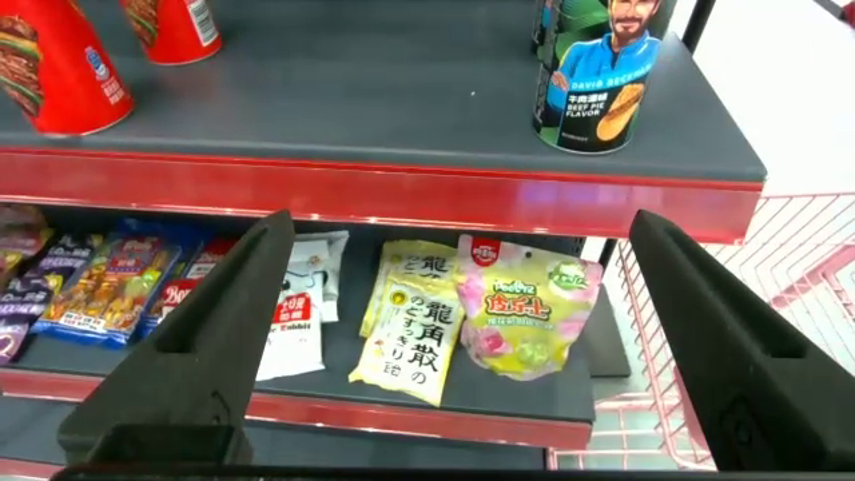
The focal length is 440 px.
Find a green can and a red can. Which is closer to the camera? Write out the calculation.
Green can: pixel (607, 32), depth: about 22.0 cm
Red can: pixel (174, 26), depth: about 36.4 cm
Comparison: 22.0 < 36.4
Closer: green can
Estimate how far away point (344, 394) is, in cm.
60.8
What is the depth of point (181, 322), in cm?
8.2
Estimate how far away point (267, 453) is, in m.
0.94
